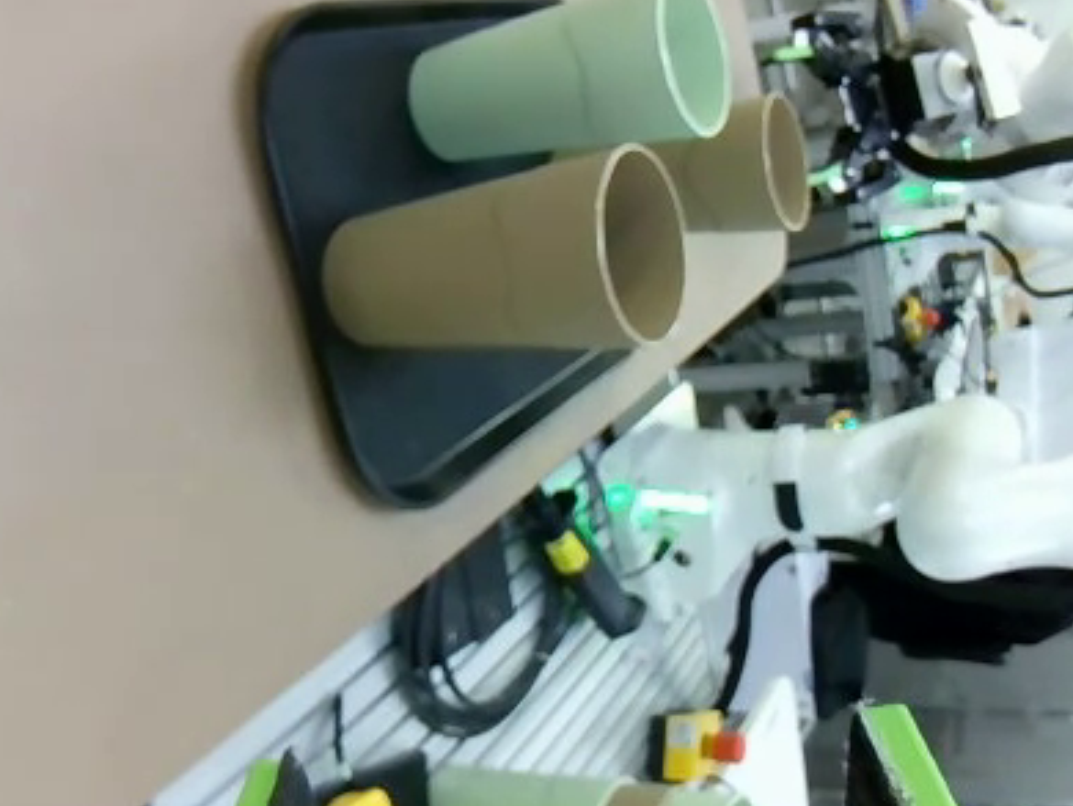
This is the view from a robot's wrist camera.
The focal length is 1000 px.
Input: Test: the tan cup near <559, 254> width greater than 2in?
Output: yes
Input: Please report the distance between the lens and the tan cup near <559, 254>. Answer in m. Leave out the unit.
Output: 0.393
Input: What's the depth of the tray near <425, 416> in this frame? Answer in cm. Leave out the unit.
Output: 53.9
